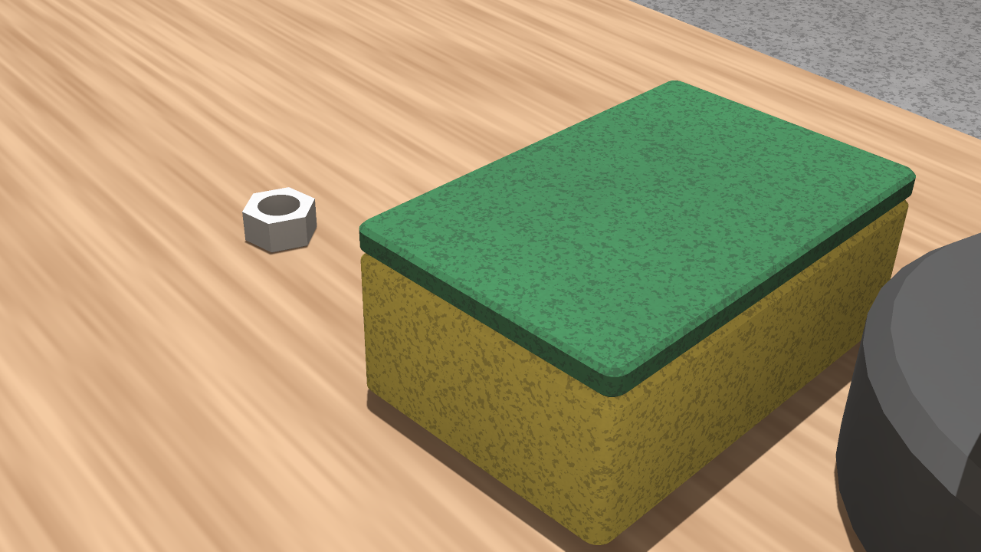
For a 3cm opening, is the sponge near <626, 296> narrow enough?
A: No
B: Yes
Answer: A: No
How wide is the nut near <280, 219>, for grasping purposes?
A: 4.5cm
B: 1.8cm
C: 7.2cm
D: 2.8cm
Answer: B: 1.8cm
